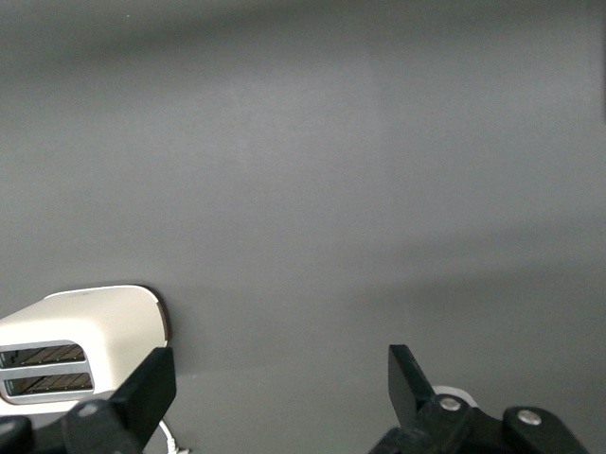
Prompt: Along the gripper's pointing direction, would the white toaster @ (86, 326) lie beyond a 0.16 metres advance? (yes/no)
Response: Yes.

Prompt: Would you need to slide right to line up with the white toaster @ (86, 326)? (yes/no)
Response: No.

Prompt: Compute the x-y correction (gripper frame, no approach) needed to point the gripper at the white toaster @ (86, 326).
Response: 0.279 metres left and 0.091 metres down.

